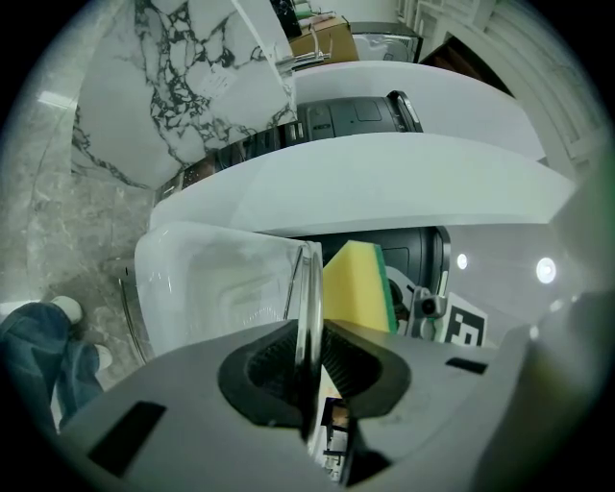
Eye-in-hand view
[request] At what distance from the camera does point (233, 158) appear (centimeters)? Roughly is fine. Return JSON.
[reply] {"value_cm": 65}
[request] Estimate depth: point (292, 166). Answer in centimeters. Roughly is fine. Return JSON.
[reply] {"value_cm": 32}
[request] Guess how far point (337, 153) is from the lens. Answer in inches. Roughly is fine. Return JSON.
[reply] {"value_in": 12}
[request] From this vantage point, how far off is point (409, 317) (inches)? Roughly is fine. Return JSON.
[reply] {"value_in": 5}
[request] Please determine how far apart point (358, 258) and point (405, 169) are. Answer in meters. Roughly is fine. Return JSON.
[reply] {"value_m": 0.30}
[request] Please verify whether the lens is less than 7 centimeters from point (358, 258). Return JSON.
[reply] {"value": false}
